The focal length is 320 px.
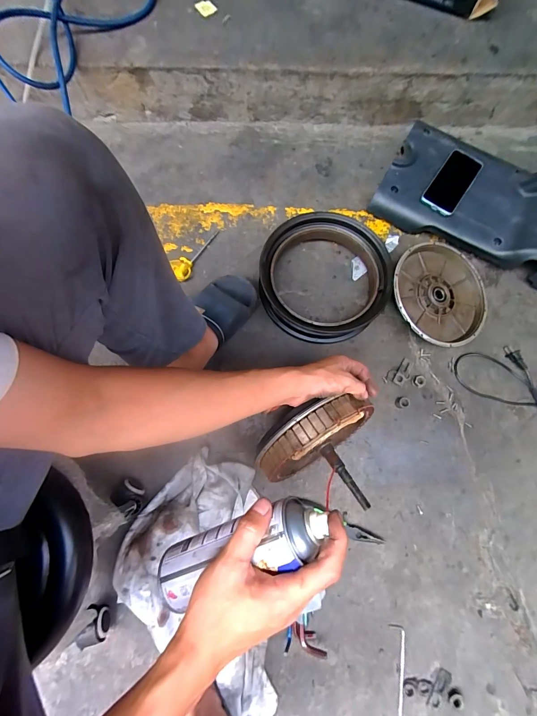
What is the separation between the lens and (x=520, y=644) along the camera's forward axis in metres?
0.56

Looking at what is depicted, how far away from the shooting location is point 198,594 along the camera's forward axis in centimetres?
26.1

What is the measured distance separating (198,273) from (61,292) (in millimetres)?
485

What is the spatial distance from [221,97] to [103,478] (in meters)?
0.84

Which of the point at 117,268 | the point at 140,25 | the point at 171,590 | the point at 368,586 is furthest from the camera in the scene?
the point at 140,25

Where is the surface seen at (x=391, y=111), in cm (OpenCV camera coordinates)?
(28.2, -56.6, 72.3)

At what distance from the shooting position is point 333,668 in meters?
0.56

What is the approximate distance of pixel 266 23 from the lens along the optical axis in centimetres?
65.7

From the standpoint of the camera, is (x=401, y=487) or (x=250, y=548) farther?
(x=401, y=487)

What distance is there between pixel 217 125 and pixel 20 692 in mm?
996

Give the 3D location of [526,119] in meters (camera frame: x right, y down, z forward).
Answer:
(0.600, -0.557, 0.736)

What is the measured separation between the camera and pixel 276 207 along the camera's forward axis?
72.6cm

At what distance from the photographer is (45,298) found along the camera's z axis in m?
0.23

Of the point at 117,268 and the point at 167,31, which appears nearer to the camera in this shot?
the point at 117,268

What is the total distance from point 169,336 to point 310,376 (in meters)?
0.21

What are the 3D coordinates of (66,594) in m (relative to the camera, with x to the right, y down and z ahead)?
(-0.268, 0.314, 0.419)

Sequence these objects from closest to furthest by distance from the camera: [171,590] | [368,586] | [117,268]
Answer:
[117,268]
[171,590]
[368,586]

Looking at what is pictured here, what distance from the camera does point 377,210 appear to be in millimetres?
722

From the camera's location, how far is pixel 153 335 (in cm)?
40.7

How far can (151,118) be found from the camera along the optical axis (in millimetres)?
752

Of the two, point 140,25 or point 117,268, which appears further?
point 140,25

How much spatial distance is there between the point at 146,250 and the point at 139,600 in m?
0.59

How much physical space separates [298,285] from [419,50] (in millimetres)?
534
